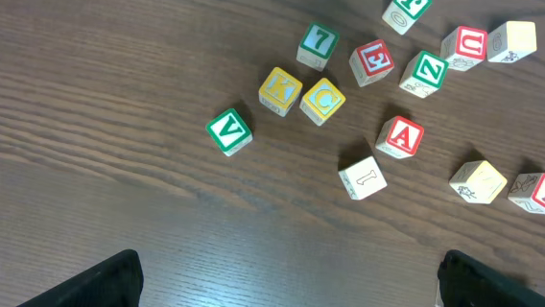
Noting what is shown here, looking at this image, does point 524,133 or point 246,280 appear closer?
point 246,280

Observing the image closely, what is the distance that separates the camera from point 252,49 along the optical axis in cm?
31.9

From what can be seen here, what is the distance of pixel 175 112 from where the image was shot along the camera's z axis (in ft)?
1.015

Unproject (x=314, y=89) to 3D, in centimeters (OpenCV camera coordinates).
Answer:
(3.8, -5.8, 28.2)

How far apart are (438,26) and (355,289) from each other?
0.286m

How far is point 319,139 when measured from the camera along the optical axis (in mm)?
308

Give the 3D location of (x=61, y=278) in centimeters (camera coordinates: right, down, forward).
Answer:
(-19.1, 11.4, 28.8)

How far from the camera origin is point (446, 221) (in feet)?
0.984

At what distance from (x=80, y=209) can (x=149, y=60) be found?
0.156 m

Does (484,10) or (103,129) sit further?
(484,10)

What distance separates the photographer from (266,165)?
304 mm

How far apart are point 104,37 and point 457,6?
37.1 cm

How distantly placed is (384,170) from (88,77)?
305mm

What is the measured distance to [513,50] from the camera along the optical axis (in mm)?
292

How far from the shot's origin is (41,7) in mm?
321

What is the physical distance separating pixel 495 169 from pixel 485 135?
50 mm

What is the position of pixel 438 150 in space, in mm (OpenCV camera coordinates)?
(170, -3, 309)

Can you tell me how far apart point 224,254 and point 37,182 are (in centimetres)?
18.6

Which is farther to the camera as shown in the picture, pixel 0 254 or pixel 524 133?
pixel 524 133

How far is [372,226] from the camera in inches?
11.74

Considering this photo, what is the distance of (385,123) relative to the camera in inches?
12.02
